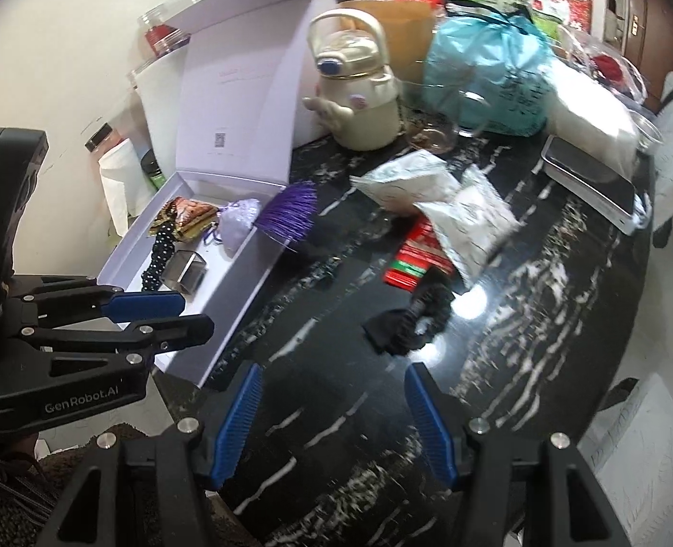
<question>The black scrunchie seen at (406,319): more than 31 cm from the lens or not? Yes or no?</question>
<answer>No.</answer>
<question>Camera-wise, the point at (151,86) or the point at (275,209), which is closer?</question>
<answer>point at (275,209)</answer>
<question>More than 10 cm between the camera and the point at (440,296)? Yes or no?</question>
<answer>Yes.</answer>
